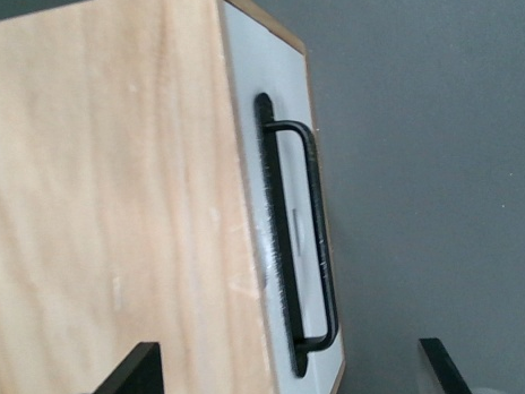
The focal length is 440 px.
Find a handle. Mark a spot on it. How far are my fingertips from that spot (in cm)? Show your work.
Where the fingertips would meet: at (291, 368), depth ≈ 16.4 cm
Handle: at (301, 345), depth ≈ 31.1 cm
Forward = object depth − fingertip depth = 31.1 − 16.4 = 14.7 cm
Right of the fingertips ≈ -0.2 cm
Down from the fingertips ≈ 3.9 cm
Total distance = √(forward² + right² + down²) = √(14.7² + (-0.2)² + 3.9²) = 15.2 cm
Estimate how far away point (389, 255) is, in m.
0.456
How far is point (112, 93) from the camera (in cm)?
26.7
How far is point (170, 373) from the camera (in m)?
0.284
